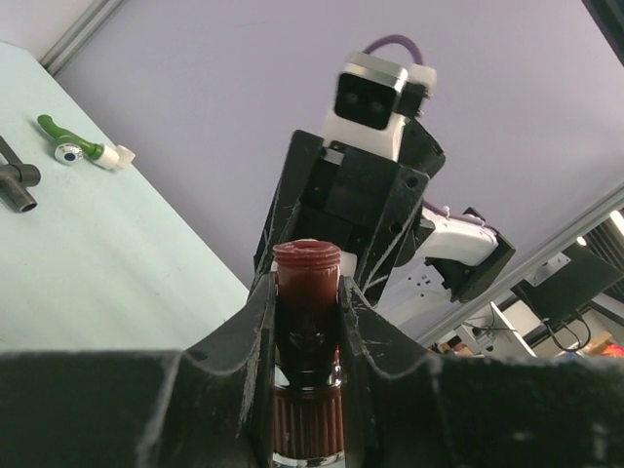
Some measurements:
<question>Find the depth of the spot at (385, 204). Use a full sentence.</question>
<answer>Relative to the camera, the spot at (385, 204) sits at a depth of 25.9 centimetres.</answer>
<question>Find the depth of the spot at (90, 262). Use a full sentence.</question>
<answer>Relative to the camera, the spot at (90, 262) sits at a depth of 49.6 centimetres.</answer>
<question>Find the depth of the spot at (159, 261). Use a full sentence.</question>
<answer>Relative to the camera, the spot at (159, 261) sits at a depth of 63.2 centimetres.</answer>
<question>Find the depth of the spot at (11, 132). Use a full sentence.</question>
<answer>Relative to the camera, the spot at (11, 132) sits at a depth of 54.2 centimetres.</answer>
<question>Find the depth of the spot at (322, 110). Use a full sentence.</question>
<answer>Relative to the camera, the spot at (322, 110) sits at a depth of 82.6 centimetres.</answer>
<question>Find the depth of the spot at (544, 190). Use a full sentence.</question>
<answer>Relative to the camera, the spot at (544, 190) sits at a depth of 84.8 centimetres.</answer>
